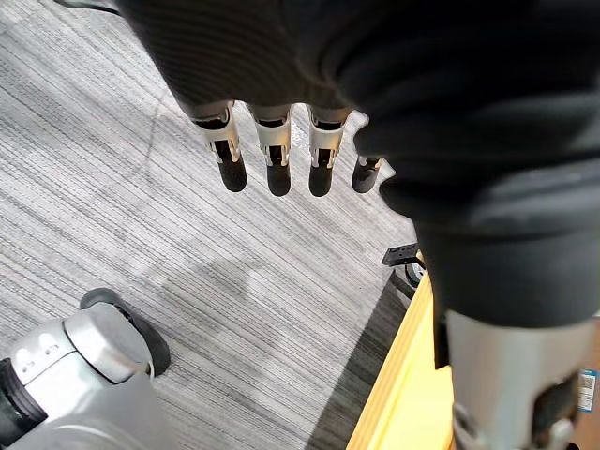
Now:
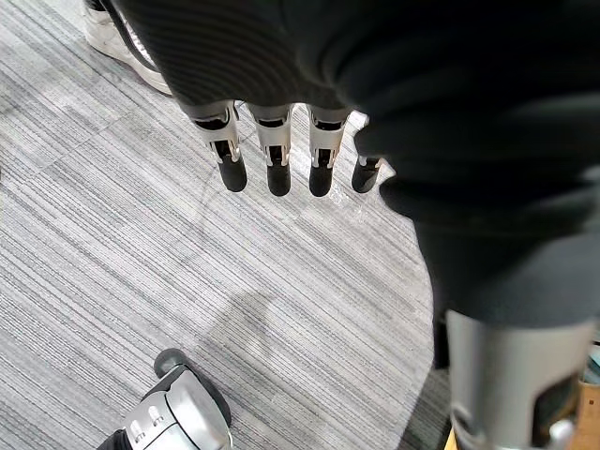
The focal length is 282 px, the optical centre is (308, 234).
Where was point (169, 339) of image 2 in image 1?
[96, 280]
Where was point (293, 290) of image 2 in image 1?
[239, 230]
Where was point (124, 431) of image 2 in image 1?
[9, 360]
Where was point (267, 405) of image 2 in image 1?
[211, 343]
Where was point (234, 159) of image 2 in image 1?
on the gripper
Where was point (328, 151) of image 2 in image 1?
on the gripper
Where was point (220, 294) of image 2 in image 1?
[155, 233]
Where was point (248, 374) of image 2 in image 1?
[190, 314]
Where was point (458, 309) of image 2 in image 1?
on the gripper
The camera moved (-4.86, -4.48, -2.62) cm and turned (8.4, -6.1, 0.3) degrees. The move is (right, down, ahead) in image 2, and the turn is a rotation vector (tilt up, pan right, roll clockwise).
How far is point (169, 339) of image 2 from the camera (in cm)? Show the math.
Match in image 1: (96, 280)
Lens distortion: small
Corrected for the turn = (96, 280) rotated by (-8.4, 6.1, -0.3) degrees = (134, 320)
Shift in x = 134 − 169 = -35 px
Pixels from centre = 134 − 308 = -174 px
Depth = (focal length × move right − pixels from centre × move ahead) ÷ shift = (282 × (-4.86) − (-174) × (-2.62)) ÷ (-35) = (-1370.52 − 455.88) ÷ (-35) = -1826.4 ÷ (-35) = 52.2 cm
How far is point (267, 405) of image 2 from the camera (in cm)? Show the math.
Match in image 1: (211, 343)
Lens distortion: small
Corrected for the turn = (211, 343) rotated by (-8.4, 6.1, -0.3) degrees = (239, 390)
Shift in x = 239 − 267 = -28 px
Pixels from centre = 239 − 308 = -69 px
Depth = (focal length × move right − pixels from centre × move ahead) ÷ shift = (282 × (-4.86) − (-69) × (-2.62)) ÷ (-28) = (-1370.52 − 180.78) ÷ (-28) = -1551.3 ÷ (-28) = 55.4 cm
